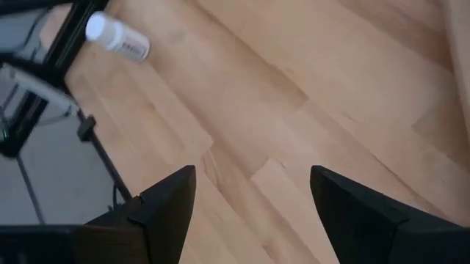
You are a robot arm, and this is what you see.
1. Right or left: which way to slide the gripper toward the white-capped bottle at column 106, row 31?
Going by the photo, left.
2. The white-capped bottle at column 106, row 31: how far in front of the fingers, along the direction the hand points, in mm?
The white-capped bottle at column 106, row 31 is 308 mm ahead.
